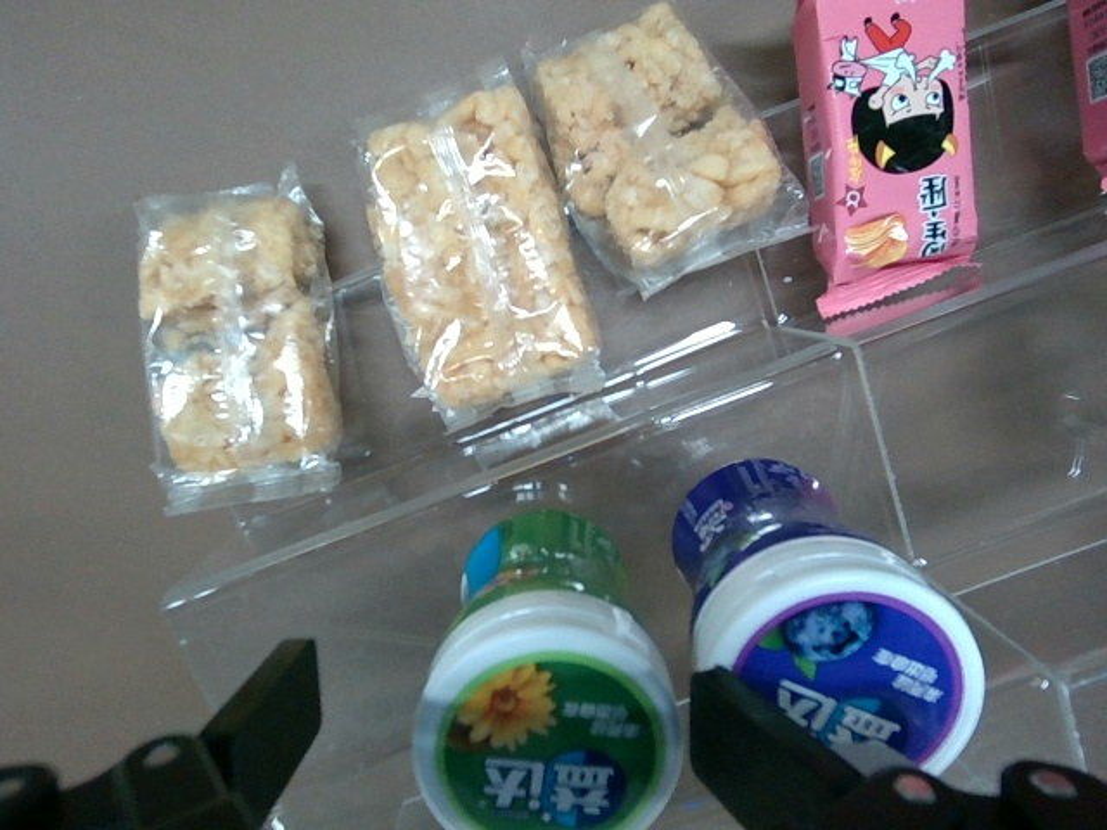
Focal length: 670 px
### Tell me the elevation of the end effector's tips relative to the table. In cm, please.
14.4 cm

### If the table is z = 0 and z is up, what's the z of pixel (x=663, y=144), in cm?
4.5 cm

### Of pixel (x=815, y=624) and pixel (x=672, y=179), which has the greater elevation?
pixel (x=815, y=624)

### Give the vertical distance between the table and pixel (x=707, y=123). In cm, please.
4.4 cm

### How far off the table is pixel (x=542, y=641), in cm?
16.8 cm

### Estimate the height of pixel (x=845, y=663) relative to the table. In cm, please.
16.9 cm

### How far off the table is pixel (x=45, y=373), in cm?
0.0 cm

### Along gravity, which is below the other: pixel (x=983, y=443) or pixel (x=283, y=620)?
pixel (x=983, y=443)

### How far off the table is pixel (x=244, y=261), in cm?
4.5 cm

